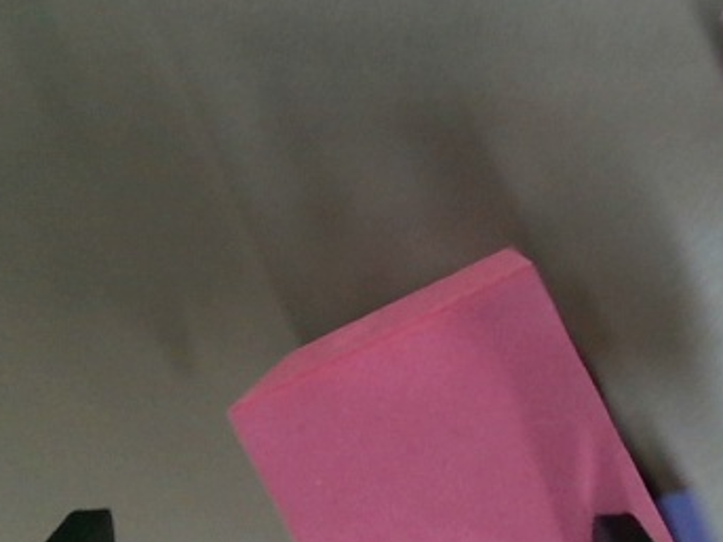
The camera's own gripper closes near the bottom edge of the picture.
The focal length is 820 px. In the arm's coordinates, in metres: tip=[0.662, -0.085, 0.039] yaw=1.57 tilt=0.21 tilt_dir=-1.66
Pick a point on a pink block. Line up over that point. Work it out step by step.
Pink block: at (437, 450)
Where the gripper would land: (357, 517)
Error right in the image ≈ 0.019 m
Error up in the image ≈ 0.021 m
Image right, in the arm's axes = (cos(yaw), sin(yaw)) = (cos(1.57), sin(1.57)) = (0.001, 1.000)
Image up, in the arm's axes = (-sin(yaw), cos(yaw)) = (-1.000, 0.001)
Move = error right × image right + error up × image up = 0.019 × (0.001, 1.000) + 0.021 × (-1.000, 0.001) = (-0.021, 0.019) m
Goal = tip + move = (0.662, -0.085) + (-0.021, 0.019) = (0.641, -0.066) m
Length of the move = √((-0.021)² + 0.019²) = 0.028 m
Already lined up (within 0.02 m)? 0.028 ≥ 0.02, so no
